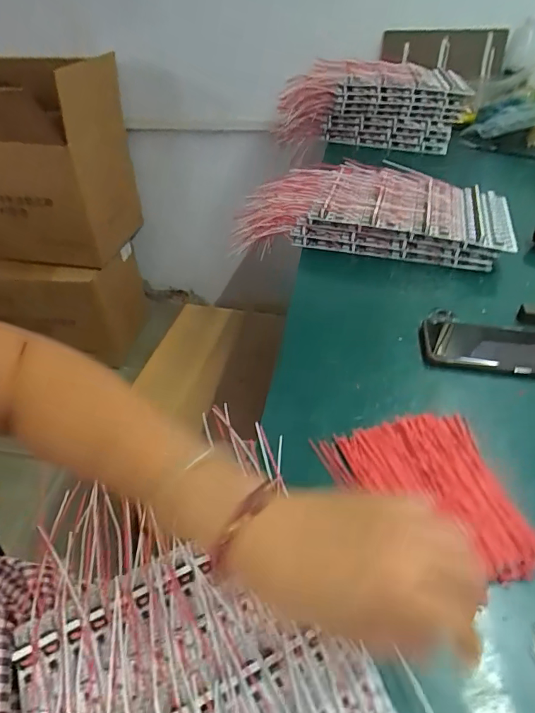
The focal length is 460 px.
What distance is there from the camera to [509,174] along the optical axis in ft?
3.319

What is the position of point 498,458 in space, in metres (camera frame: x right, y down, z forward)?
(0.210, 0.093, 0.417)

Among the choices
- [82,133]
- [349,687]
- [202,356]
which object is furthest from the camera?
[82,133]

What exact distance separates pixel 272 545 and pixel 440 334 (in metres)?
0.388

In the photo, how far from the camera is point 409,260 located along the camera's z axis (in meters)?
0.677

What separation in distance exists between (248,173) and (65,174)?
483mm

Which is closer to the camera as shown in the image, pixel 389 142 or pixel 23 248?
pixel 389 142

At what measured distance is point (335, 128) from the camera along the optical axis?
3.392ft

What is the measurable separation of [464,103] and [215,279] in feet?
3.156

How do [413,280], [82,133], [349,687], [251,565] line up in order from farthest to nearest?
[82,133] > [413,280] > [349,687] > [251,565]

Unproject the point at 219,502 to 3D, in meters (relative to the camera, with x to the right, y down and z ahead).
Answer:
(-0.025, 0.077, 0.243)

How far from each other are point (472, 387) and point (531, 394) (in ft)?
0.195

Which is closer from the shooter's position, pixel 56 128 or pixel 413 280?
pixel 413 280

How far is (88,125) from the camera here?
1.293 metres

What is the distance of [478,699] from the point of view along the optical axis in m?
0.280

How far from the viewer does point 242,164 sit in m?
1.286

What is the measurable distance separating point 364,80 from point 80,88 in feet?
2.476

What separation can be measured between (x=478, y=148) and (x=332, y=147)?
0.321 metres

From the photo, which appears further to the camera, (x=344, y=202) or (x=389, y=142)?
(x=389, y=142)

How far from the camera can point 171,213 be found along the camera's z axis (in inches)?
61.03

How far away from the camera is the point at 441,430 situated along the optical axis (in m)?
0.424

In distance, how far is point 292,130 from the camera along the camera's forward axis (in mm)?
1097

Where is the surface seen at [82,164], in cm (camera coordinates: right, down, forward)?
(-54.0, -56.0, 133.7)
